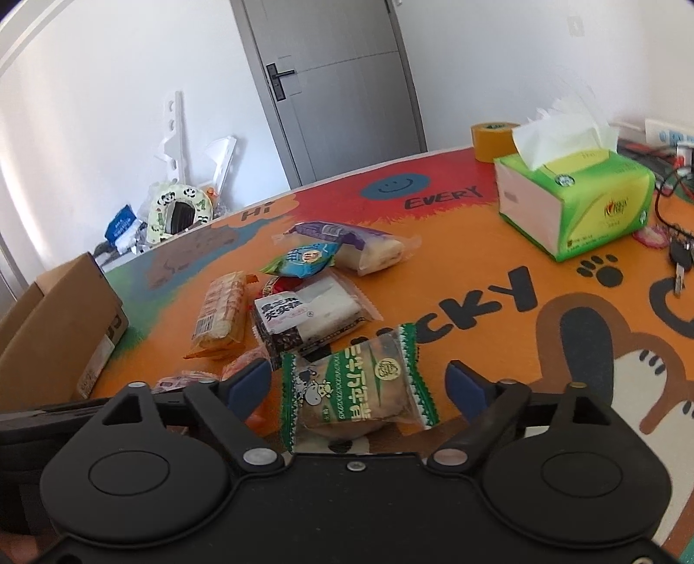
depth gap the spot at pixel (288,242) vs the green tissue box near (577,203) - 120 mm
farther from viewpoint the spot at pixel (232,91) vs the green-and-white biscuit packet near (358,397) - The spot at pixel (232,91)
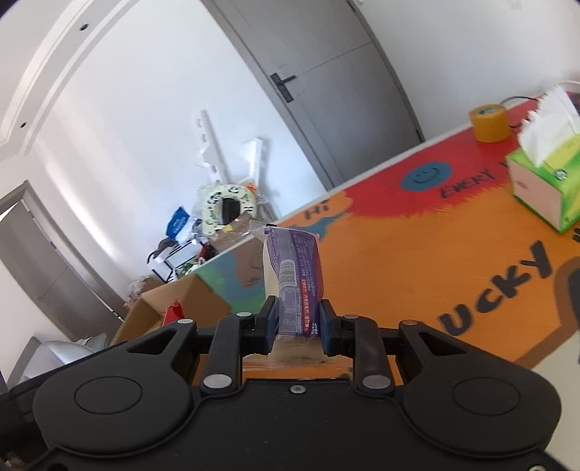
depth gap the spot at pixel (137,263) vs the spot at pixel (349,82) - 772 mm
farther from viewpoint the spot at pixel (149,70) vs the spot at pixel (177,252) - The spot at pixel (177,252)
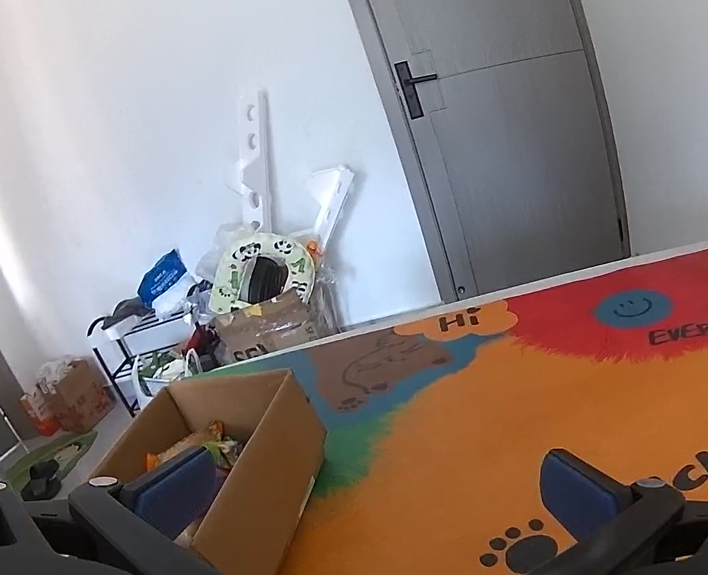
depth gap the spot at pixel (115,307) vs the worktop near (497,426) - 1948 mm
